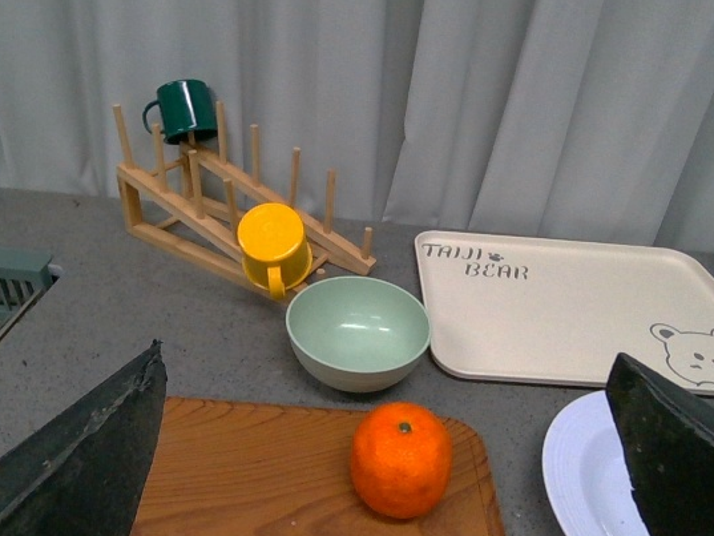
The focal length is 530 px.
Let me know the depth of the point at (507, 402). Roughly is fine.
50 centimeters.
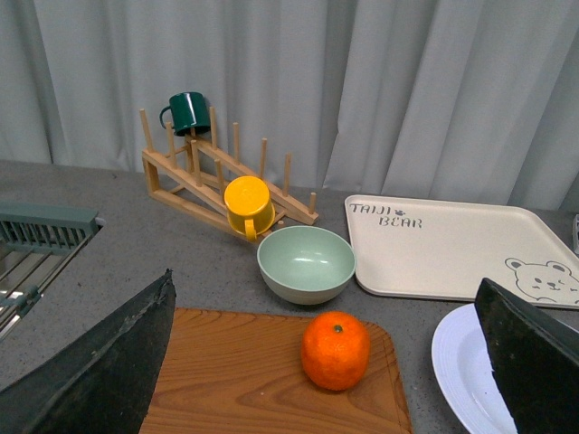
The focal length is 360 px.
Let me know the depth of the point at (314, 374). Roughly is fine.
36 centimeters.
